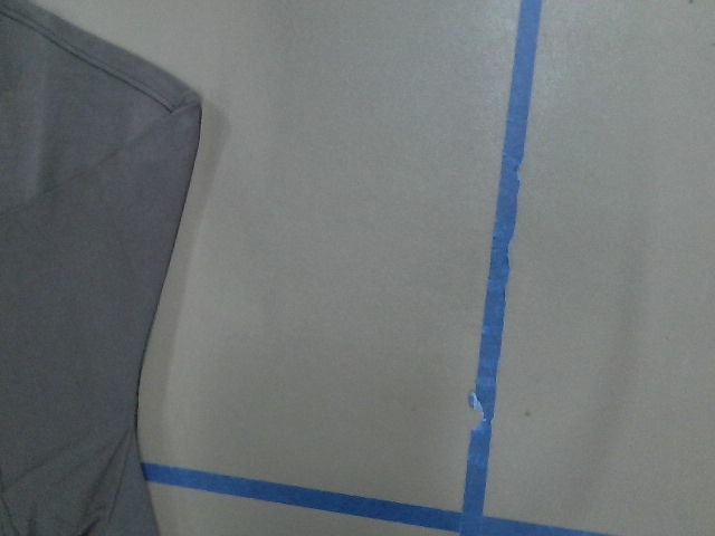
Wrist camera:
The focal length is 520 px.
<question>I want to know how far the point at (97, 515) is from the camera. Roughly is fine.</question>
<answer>27 centimetres</answer>
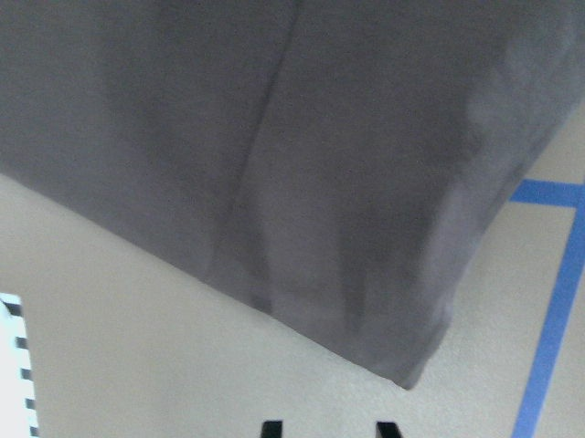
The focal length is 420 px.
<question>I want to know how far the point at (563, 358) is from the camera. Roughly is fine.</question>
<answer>21 centimetres</answer>
